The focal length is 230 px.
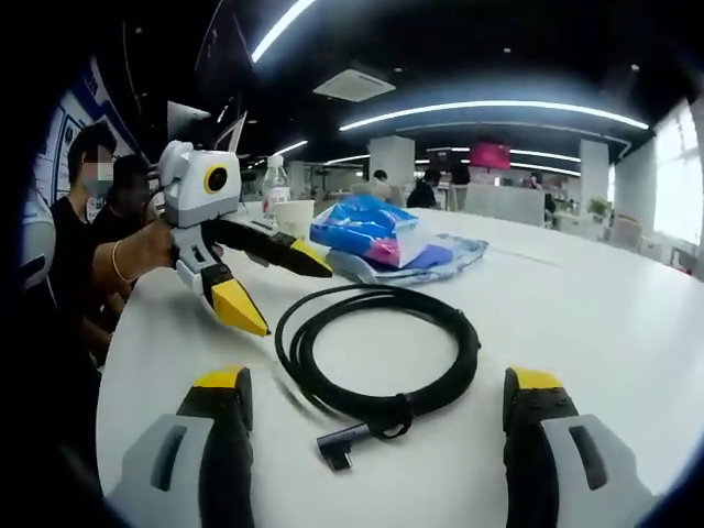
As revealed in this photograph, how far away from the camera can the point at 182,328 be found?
0.514 ft

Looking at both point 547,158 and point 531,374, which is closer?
point 531,374

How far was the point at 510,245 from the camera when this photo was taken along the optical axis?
444 millimetres

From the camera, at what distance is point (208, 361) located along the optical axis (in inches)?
4.96

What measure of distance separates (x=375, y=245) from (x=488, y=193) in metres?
1.152

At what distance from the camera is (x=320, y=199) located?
5.275 m

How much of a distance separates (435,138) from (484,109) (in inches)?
58.04

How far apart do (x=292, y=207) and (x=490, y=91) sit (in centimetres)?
413.7

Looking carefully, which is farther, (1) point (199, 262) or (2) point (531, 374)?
(1) point (199, 262)

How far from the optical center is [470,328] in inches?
5.92

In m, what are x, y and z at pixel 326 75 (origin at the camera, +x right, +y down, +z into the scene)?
(-0.720, -2.898, 2.582)

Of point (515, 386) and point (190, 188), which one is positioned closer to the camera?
point (515, 386)

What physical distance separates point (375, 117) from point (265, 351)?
203.57 inches

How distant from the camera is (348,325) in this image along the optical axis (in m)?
0.184

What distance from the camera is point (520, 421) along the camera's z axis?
54mm

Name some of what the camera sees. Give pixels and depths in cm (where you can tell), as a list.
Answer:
- cable (378,350)
- paper cup (295,217): 36.0 cm
- bottle (275,185): 40.5 cm
- packet (373,233): 27.3 cm

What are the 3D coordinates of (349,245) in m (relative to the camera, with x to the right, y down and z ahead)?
(-0.029, -0.026, 0.277)

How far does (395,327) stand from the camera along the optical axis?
181mm
